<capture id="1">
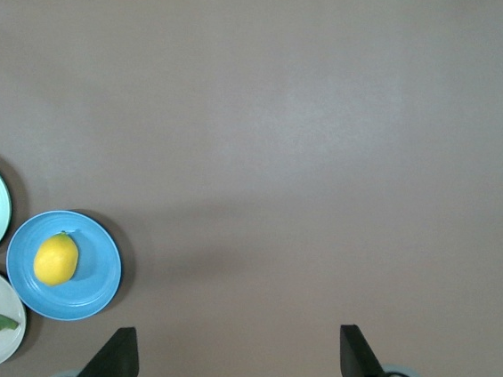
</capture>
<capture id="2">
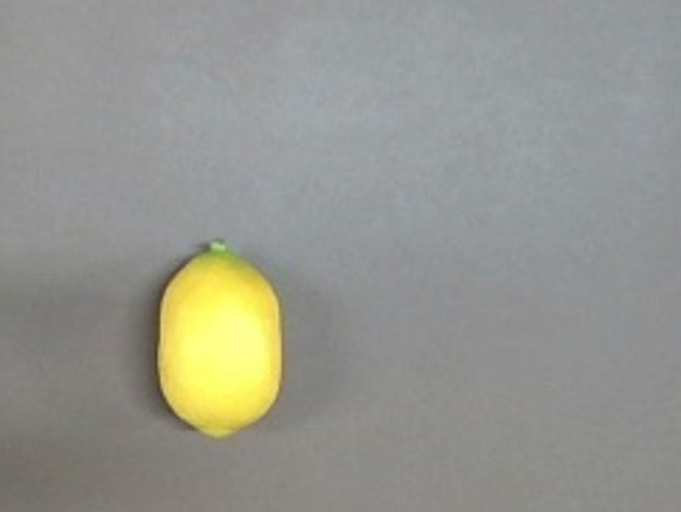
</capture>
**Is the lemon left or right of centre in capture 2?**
left

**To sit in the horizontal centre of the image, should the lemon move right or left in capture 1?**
right

